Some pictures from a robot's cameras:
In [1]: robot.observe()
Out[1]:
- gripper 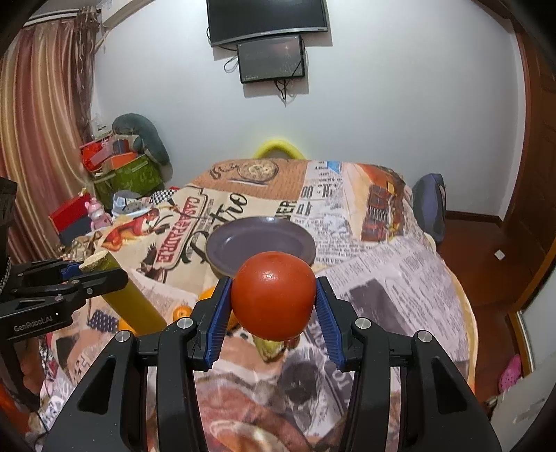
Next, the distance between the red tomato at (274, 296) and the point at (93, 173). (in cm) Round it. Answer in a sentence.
Measured point to point, the red tomato at (274, 296) and the point at (93, 173) are 183 cm apart.

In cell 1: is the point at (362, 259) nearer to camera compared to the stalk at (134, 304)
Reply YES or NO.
NO

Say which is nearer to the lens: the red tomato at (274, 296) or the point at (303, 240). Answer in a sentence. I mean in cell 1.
Between the red tomato at (274, 296) and the point at (303, 240), the one that comes first in depth is the red tomato at (274, 296).

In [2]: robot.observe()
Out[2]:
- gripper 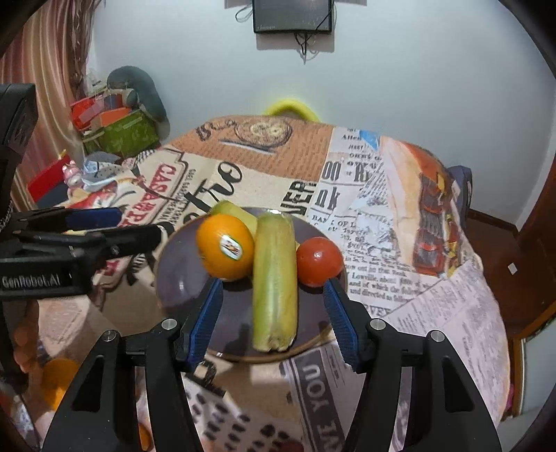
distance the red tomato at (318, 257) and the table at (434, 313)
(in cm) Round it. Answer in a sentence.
A straight line from the red tomato at (318, 257) to the table at (434, 313) would be 15 cm long.

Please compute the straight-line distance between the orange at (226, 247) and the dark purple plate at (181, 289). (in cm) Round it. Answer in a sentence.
The orange at (226, 247) and the dark purple plate at (181, 289) are 7 cm apart.

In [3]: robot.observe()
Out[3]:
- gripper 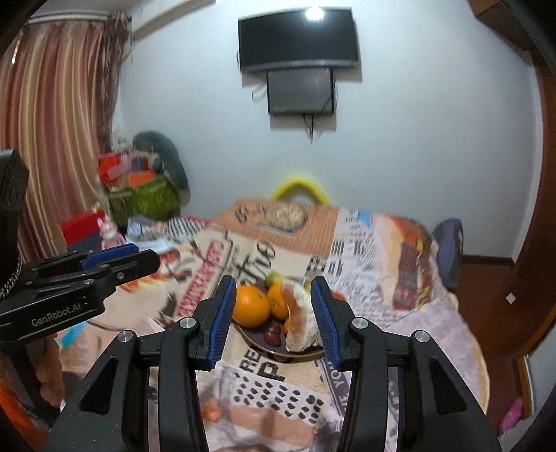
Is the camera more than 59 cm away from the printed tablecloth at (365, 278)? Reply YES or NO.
NO

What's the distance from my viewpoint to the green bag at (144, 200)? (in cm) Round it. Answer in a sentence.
From the lens, the green bag at (144, 200) is about 131 cm away.

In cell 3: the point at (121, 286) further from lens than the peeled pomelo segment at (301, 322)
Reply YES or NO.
YES

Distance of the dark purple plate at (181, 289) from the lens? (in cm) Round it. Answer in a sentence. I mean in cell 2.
The dark purple plate at (181, 289) has a depth from the camera of 19 cm.

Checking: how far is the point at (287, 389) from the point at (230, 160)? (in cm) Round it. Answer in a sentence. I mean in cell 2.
As the crow flies, the point at (287, 389) to the point at (230, 160) is 37 cm.

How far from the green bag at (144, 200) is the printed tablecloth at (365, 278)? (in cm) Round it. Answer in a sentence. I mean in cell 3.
The green bag at (144, 200) lies at a distance from the printed tablecloth at (365, 278) of about 144 cm.

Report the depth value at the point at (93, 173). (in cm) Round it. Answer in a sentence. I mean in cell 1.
The point at (93, 173) lies at roughly 120 cm from the camera.

